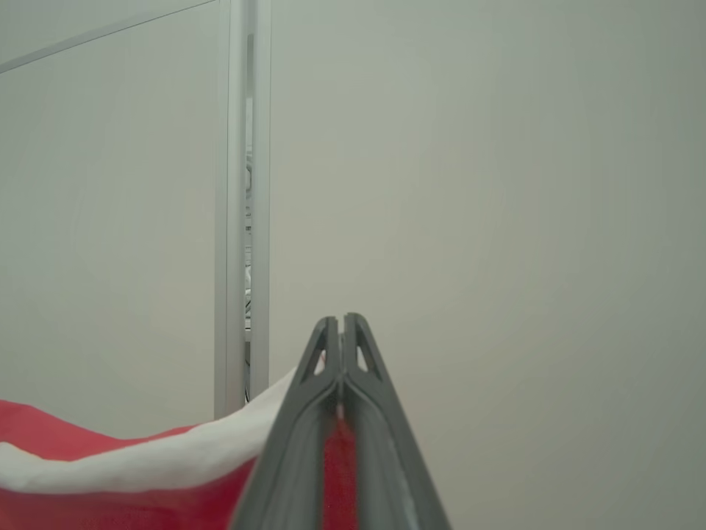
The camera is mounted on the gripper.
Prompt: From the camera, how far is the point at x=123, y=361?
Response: 492 millimetres

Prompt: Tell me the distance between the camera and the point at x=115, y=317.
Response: 501 millimetres

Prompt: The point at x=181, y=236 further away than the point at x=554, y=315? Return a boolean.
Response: True

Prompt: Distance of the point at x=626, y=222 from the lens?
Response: 348 millimetres

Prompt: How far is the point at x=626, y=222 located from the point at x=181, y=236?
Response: 511 millimetres

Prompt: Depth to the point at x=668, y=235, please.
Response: 339 millimetres

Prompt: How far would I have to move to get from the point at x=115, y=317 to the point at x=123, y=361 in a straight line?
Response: 63 millimetres

